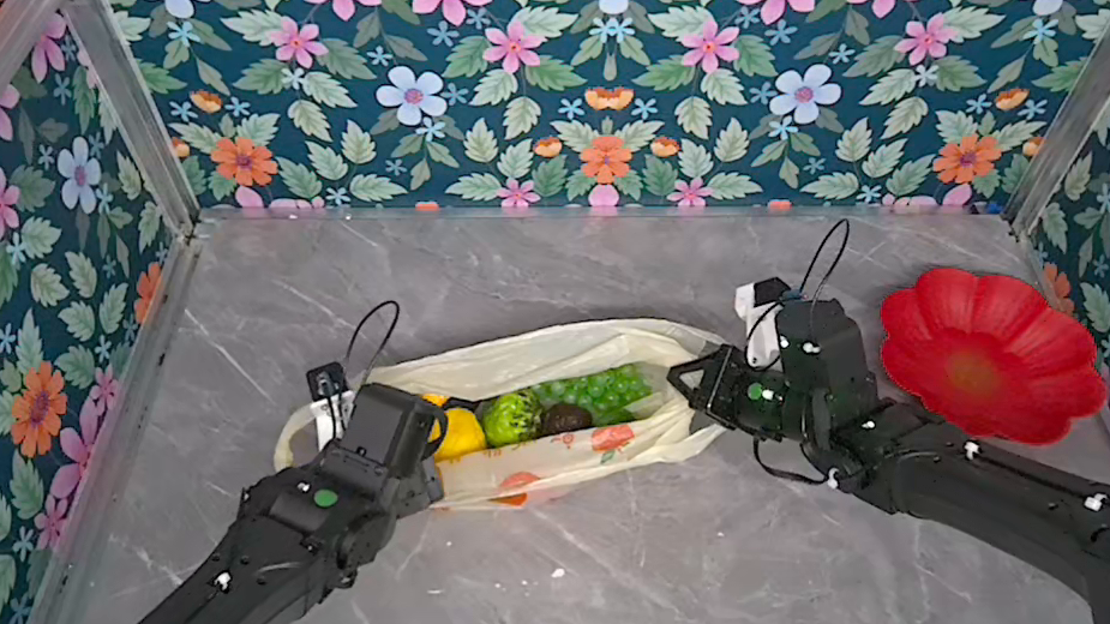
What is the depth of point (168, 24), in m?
1.038
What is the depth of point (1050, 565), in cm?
53.6
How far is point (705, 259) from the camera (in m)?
1.183
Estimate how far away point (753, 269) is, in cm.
119.5
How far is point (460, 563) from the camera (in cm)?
92.1
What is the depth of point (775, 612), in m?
0.885
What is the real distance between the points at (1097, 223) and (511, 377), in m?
0.781
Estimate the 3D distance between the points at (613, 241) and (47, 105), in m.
0.694
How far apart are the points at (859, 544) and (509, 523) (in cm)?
37.4
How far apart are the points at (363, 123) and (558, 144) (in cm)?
25.9
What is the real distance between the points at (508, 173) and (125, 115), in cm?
49.0
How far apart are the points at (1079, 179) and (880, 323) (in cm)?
35.9
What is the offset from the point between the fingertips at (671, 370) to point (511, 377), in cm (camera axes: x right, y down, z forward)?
-16.3, 0.8, 0.3
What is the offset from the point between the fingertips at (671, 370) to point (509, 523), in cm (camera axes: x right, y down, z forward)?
-16.8, 17.0, 5.2
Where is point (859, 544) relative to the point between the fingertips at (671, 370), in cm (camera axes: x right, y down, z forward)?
20.5, 18.8, 3.7
